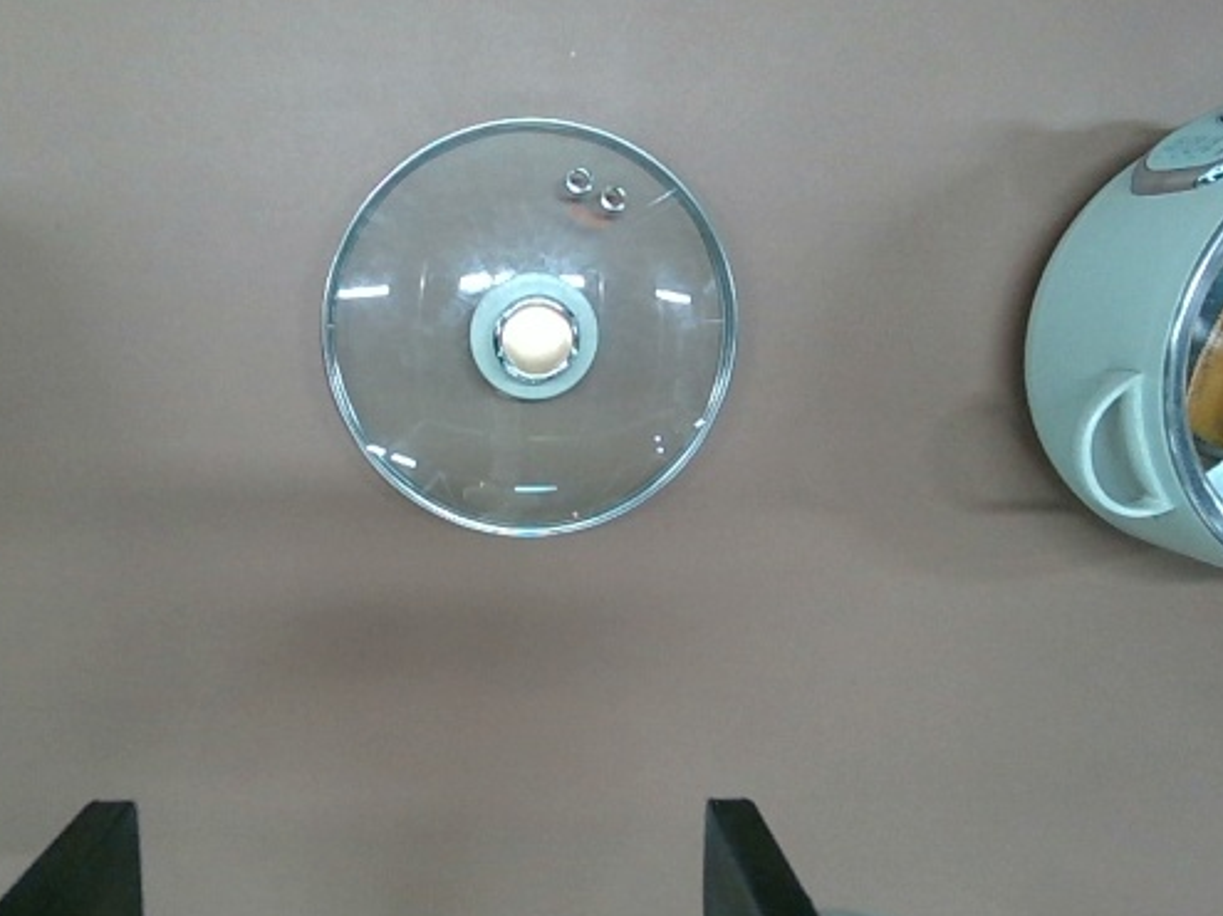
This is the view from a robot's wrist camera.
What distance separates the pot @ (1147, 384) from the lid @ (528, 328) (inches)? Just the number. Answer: 11.7
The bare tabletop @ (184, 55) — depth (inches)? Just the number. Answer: 20.7
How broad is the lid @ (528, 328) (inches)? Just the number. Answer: 9.4
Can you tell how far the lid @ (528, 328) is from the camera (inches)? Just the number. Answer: 20.0
